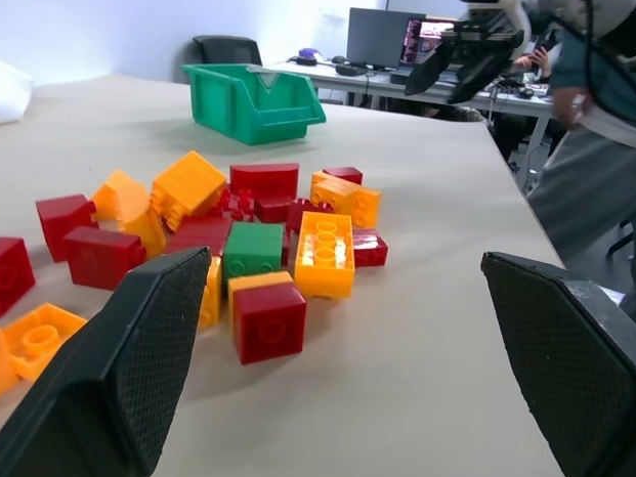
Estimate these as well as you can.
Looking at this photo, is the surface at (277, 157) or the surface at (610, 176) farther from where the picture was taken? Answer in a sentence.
The surface at (610, 176), it's more distant.

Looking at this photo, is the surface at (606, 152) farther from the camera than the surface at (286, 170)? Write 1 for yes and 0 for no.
1

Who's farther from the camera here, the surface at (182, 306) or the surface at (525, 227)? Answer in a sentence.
My answer is the surface at (525, 227).

